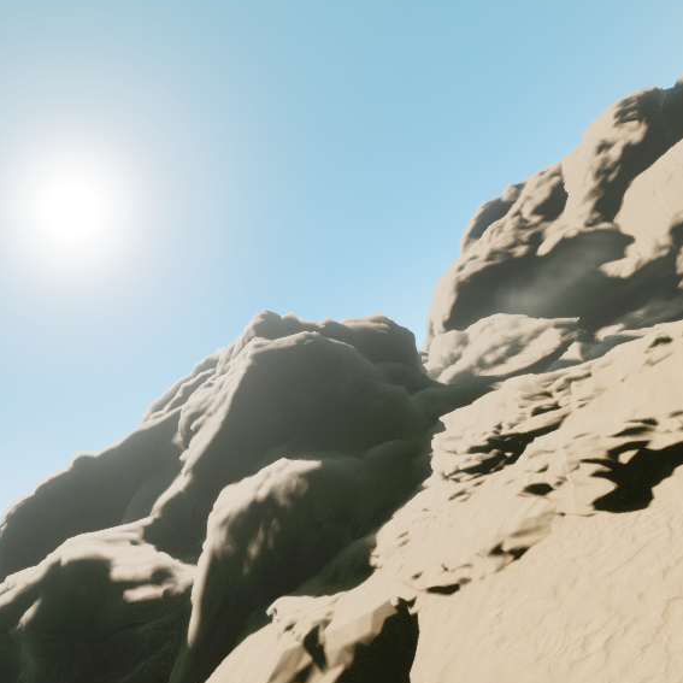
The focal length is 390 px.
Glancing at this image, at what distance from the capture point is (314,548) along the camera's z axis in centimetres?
2292

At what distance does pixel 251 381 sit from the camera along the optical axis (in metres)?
41.6

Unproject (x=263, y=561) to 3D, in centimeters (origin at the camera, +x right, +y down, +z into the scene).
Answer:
(-457, 1278, 2221)

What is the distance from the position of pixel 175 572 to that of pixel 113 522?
2465 cm

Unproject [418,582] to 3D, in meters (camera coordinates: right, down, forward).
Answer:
(2.87, 9.17, 14.87)

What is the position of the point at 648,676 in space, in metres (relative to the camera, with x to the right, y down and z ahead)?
(4.40, 4.84, 5.82)

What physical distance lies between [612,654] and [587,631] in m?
1.01

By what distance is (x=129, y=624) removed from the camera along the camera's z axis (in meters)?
22.3

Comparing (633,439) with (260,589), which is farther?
(260,589)

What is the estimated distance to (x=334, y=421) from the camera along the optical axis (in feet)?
128

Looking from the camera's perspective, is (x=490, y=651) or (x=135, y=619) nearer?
(x=490, y=651)

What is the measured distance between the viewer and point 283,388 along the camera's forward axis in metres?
40.1

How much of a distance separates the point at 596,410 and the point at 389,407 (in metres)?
22.4

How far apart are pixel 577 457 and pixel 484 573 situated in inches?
202

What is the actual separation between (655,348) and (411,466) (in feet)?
65.6

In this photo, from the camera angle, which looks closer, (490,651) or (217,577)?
(490,651)

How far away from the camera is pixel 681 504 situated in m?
10.2

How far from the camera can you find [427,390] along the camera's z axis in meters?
47.7

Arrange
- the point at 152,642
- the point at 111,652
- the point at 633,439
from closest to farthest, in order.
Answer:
the point at 633,439
the point at 111,652
the point at 152,642

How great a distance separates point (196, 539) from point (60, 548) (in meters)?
9.69

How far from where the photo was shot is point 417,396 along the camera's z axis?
1865 inches

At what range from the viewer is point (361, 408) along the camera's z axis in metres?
38.9

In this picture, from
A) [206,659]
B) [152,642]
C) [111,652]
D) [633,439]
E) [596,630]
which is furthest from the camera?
[152,642]
